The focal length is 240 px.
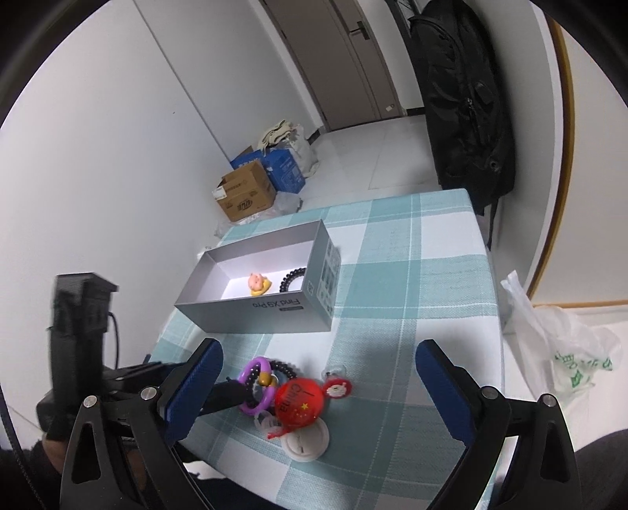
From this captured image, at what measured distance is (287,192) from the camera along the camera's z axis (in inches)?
53.63

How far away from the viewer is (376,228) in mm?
300

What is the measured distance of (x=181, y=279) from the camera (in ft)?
3.408

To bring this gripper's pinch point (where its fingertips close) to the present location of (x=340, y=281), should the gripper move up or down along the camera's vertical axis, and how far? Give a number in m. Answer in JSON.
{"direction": "up", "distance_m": 0.027}

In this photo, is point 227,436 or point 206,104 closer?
point 227,436

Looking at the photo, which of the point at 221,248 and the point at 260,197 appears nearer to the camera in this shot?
the point at 221,248

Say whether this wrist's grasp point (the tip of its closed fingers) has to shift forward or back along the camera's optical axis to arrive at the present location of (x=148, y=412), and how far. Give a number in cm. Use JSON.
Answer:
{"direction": "back", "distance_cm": 7.8}

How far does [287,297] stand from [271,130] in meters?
1.483

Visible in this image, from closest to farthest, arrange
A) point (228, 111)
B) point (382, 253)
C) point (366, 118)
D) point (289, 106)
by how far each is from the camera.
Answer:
point (382, 253), point (228, 111), point (289, 106), point (366, 118)

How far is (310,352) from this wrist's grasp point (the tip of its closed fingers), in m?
0.095

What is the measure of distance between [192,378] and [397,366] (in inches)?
5.96

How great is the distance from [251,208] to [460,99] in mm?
1075

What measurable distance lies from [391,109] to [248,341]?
2.444 meters

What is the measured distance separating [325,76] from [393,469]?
264.3cm

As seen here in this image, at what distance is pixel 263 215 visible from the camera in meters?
1.144

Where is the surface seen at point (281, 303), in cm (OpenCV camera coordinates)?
(-3.3, 2.6, 20.0)

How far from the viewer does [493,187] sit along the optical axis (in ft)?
1.140

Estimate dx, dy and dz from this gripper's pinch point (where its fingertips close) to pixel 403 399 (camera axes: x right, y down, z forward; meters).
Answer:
(0.060, 0.057, 0.025)

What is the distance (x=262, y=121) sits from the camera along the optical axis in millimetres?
1515

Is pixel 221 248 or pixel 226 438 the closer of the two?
pixel 226 438

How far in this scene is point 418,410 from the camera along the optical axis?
14.3 cm

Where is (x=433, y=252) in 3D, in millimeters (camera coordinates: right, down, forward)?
(119, -21, 236)

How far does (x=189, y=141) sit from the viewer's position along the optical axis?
101.2cm

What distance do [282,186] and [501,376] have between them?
1363 millimetres

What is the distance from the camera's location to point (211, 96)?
107.8 centimetres

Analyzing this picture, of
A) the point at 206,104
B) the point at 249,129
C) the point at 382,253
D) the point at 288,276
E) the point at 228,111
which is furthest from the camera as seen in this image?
the point at 249,129

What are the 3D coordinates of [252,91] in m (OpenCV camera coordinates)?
(-0.507, -1.354, 1.385)
